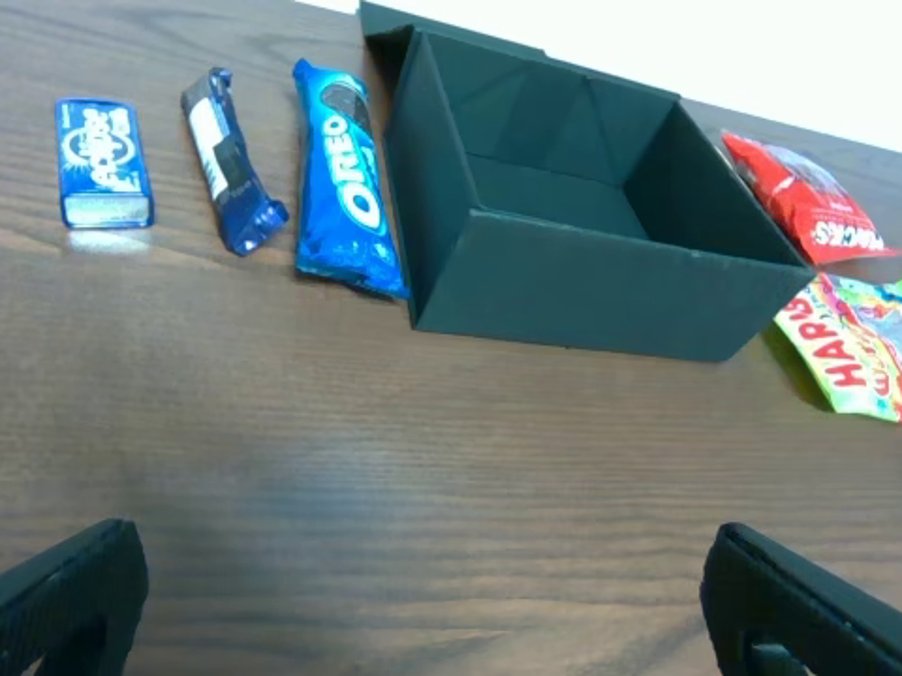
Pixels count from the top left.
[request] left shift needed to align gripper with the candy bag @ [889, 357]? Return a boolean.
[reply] False
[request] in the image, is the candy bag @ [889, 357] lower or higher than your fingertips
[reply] In the image, the candy bag @ [889, 357] appears higher than the fingertips.
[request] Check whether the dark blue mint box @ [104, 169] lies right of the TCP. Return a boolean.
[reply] False
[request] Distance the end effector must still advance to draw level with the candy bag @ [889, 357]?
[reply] Still 284 millimeters.
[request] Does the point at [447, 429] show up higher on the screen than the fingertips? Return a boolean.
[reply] True.
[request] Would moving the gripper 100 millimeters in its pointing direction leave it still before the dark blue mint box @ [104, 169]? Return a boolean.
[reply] True
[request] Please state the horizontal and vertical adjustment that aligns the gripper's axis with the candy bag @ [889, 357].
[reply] Go 312 millimeters right and 115 millimeters down.
